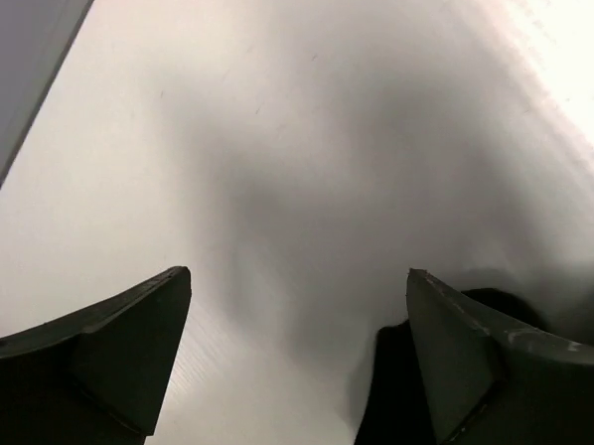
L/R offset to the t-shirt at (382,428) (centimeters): right 4
